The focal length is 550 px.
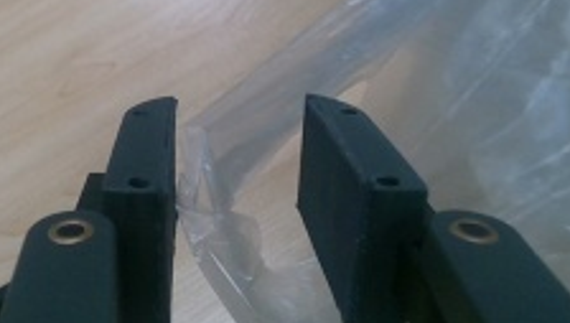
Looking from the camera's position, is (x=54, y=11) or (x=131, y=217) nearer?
(x=131, y=217)

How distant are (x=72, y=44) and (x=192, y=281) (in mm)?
143

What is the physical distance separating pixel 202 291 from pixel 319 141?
0.407 ft

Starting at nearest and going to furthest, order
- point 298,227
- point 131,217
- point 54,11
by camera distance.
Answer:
point 131,217 → point 298,227 → point 54,11

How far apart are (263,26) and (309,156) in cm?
18.8

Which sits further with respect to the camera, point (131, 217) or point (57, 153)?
point (57, 153)

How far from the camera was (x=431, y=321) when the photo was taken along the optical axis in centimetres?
7.4

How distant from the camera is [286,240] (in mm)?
217

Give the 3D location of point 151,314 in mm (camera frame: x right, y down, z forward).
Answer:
(-19, 22, 78)

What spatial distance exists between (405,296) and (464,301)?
18 mm

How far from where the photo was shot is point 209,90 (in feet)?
0.840

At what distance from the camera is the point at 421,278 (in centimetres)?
7.6

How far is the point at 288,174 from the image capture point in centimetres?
23.3

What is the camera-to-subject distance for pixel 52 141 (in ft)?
0.776

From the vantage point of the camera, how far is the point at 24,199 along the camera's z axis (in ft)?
0.723

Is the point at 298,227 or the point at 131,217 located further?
the point at 298,227

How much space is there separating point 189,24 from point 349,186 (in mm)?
217

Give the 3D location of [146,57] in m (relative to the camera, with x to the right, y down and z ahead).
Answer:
(-0.069, -0.052, 0.266)

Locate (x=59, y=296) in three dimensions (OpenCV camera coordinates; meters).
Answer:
(-0.024, 0.014, 0.056)

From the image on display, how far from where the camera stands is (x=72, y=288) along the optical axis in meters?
0.058

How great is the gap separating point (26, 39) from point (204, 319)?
17.6 centimetres

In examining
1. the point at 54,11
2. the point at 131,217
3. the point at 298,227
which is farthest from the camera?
the point at 54,11

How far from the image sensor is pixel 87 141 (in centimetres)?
23.7
